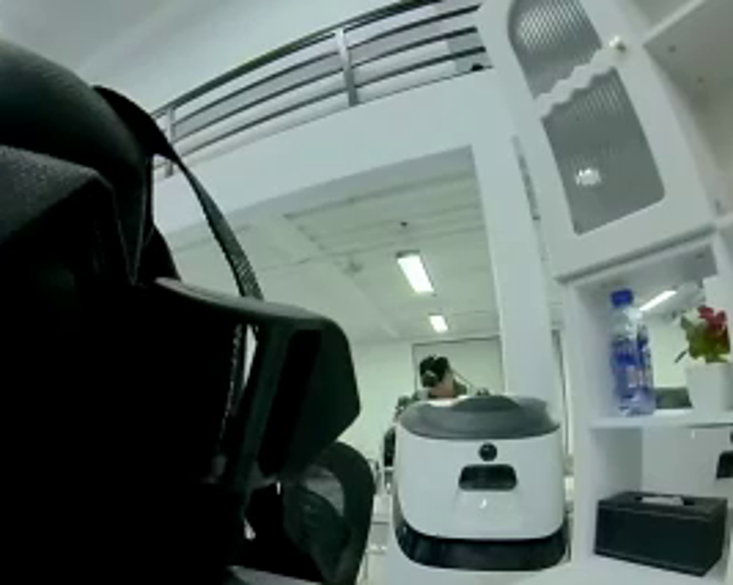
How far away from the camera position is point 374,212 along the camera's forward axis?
3393 mm

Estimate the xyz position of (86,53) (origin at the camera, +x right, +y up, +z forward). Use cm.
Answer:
(-278.2, 281.3, 364.1)

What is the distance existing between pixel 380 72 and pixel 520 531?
8.935ft

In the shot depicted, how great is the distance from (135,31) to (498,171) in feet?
12.50

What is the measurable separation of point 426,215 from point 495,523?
273.8 cm

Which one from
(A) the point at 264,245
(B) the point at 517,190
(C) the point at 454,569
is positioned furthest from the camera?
(A) the point at 264,245

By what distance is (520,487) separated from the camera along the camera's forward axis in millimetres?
1175

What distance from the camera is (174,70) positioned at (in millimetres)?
3380

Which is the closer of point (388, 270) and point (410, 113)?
point (410, 113)

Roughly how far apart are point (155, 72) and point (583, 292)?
409.0cm

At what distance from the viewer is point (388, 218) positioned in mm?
3527

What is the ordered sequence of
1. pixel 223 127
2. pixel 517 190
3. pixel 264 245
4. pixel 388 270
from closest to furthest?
pixel 517 190, pixel 223 127, pixel 264 245, pixel 388 270

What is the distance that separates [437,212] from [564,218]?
2819 millimetres

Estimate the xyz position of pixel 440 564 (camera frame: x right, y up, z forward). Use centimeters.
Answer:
(27.1, -78.1, 113.1)

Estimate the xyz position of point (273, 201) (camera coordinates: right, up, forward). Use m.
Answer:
(-0.566, 0.587, 2.625)

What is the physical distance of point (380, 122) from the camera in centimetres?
248.6

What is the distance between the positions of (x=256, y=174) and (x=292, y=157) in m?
0.26

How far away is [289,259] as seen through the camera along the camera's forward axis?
12.527ft

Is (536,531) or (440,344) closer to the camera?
(536,531)

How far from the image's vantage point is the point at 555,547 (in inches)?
44.42

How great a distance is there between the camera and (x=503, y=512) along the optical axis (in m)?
1.16

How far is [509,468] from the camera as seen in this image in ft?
3.93

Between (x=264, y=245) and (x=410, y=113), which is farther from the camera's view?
(x=264, y=245)
